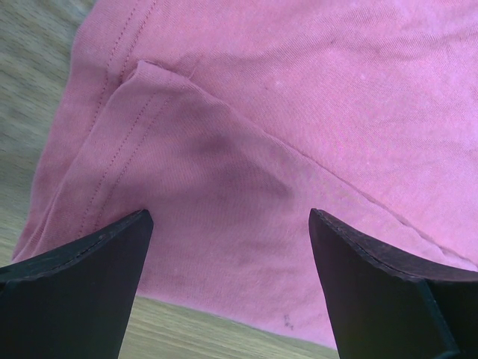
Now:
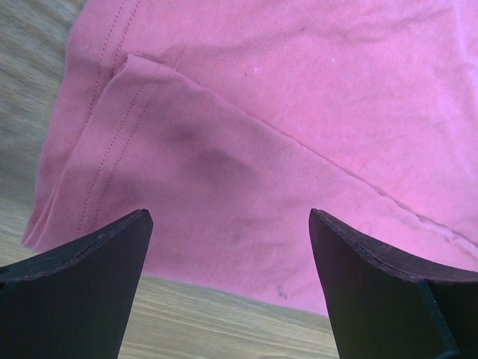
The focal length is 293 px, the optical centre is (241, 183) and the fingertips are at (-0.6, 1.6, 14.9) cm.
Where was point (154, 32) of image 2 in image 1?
[169, 38]
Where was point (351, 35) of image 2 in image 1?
[385, 51]
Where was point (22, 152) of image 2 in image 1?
[18, 159]
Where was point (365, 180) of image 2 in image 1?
[387, 207]
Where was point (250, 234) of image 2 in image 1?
[259, 258]
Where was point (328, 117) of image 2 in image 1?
[352, 138]
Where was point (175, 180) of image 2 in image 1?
[181, 197]
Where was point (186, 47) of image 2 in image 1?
[203, 55]
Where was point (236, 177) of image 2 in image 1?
[248, 198]
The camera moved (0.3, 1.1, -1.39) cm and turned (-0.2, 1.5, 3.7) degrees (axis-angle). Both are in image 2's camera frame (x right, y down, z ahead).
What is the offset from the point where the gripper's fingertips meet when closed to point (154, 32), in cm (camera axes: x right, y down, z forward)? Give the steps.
Same point in image 1: (169, 38)
Lens distortion: small
Corrected for the turn = (169, 38) rotated by (0.2, -1.5, -3.7) degrees = (151, 41)
Parallax in y = 41 − 32 = 9 px, too small to triangulate
Estimated depth ≈ 14.1 cm
Right of the camera = (x − centre x) × depth / focal length = (154 − 241) × 14.1 / 293 = -4.2 cm
Down from the camera = (y − centre y) × depth / focal length = (32 − 183) × 14.1 / 293 = -7.3 cm
Offset = (right, down, depth) − fingertips = (-4.2, -7.3, 14.1) − (-0.6, 1.6, 14.9) = (-3.6, -8.9, -0.8) cm
Between the fingers? no
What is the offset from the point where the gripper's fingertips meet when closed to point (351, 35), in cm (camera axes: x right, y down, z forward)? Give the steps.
Same point in image 1: (385, 51)
Lens distortion: small
Corrected for the turn = (385, 51) rotated by (0.2, -1.5, -3.7) degrees = (367, 43)
Parallax in x = 367 − 351 = 16 px
Pixels from centre = 367 − 241 = 126 px
Depth = (focal length × move right − pixels from centre × move ahead) / parallax = (293 × 0.3 − 126 × (-1.39)) / 16 = (87.9 − (-175.14)) / 16 = 263.04 / 16 = 16.4 cm
Right of the camera ≈ 6.3 cm
Down from the camera ≈ -8.4 cm
Offset = (right, down, depth) − fingertips = (6.3, -8.4, 16.4) − (-0.6, 1.6, 14.9) = (6.9, -10.0, 1.5) cm
Between the fingers? no
